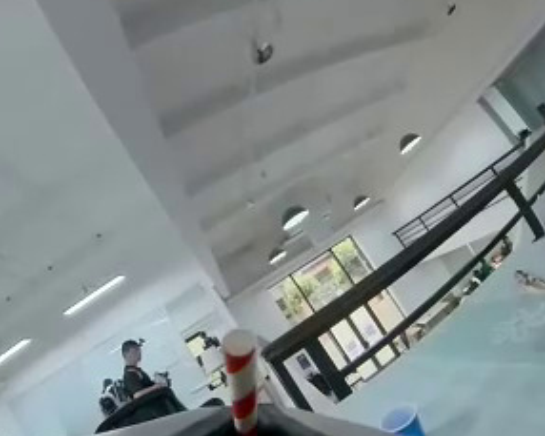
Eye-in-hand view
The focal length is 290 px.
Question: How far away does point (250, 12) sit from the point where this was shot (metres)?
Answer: 2.860 metres

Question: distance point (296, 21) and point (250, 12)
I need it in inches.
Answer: 27.0 inches

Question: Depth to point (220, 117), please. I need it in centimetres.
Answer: 393.8 centimetres

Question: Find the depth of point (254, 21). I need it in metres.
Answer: 2.977 metres

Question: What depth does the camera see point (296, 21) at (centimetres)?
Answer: 327.9 centimetres

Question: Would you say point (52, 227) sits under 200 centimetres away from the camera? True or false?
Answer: False

